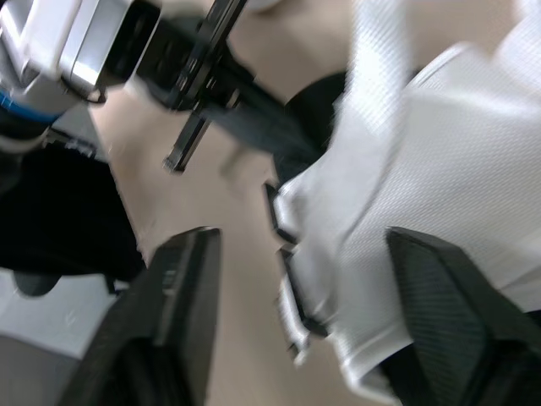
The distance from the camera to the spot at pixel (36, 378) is 23.1cm.
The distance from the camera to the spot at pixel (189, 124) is 19.1cm.
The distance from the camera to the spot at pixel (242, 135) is 16.7cm.
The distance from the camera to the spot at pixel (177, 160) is 20.1cm.
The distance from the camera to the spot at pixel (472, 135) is 10.2cm.
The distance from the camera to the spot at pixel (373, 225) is 10.9cm.
